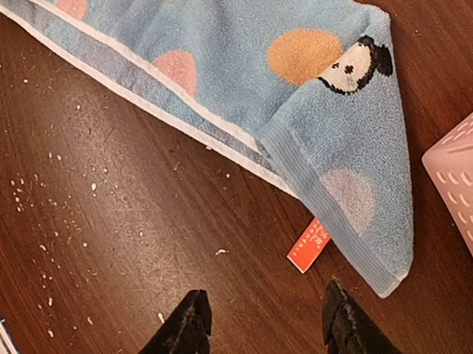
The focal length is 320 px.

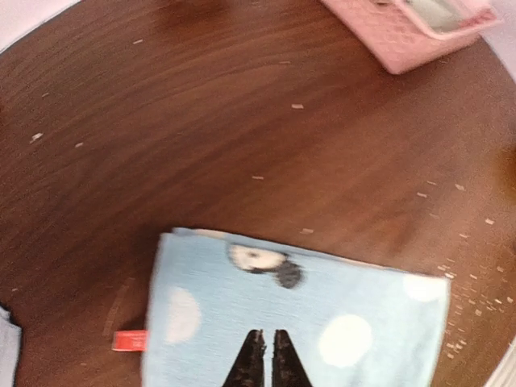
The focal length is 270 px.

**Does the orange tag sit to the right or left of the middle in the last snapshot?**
Left.

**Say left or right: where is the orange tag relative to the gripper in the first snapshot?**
Right.

